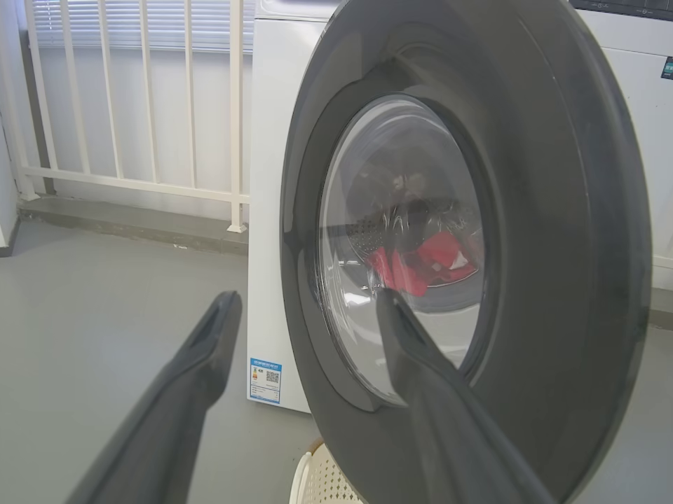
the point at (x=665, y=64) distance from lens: 16.2 in
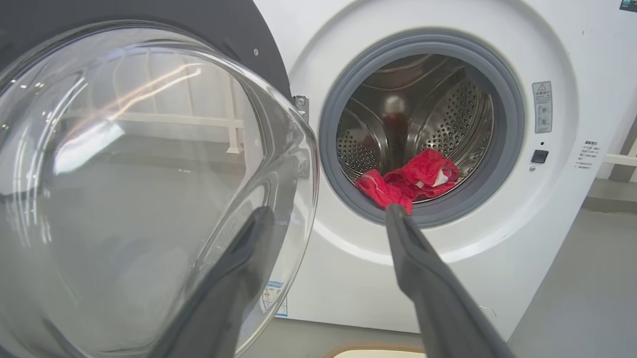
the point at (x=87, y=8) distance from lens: 6.3 in
